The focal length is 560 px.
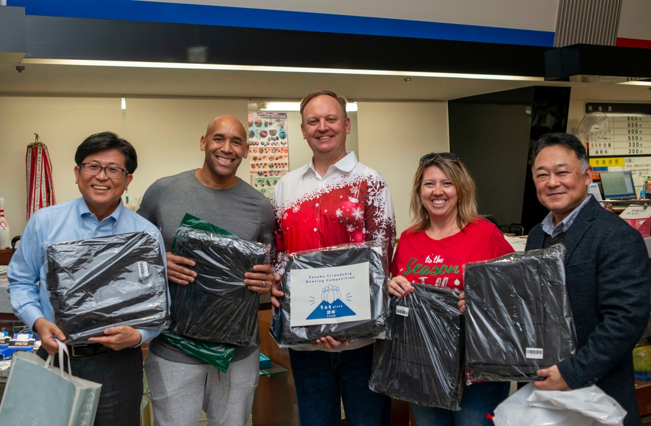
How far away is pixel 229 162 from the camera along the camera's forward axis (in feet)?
6.79

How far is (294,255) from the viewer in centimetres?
193

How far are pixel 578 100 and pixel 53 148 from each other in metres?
6.69

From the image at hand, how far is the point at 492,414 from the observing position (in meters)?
1.87

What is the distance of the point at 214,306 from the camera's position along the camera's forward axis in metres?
1.91

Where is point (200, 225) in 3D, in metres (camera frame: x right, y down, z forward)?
(-0.43, 0.04, 1.93)

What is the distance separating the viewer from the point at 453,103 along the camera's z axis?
284 inches

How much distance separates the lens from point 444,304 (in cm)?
184

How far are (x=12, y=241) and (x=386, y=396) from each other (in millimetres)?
4355

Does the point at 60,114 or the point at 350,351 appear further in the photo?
the point at 60,114

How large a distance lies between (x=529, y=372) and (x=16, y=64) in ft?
14.0

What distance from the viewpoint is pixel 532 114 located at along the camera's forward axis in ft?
20.4

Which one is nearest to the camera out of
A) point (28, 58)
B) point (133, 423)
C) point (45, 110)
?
point (133, 423)

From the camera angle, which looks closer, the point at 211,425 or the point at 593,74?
the point at 211,425

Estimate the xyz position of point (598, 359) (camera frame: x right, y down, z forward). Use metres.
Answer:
(0.77, 0.41, 1.58)

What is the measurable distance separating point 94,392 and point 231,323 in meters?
0.48

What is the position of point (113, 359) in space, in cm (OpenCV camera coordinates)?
(-68, 47, 180)

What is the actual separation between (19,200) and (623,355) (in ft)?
18.2

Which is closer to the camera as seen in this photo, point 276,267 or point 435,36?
point 276,267

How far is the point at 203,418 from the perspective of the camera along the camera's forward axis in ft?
8.34

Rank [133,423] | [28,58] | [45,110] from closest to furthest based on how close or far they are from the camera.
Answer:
[133,423] < [28,58] < [45,110]

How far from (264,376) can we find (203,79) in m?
3.22

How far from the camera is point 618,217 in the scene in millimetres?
1727
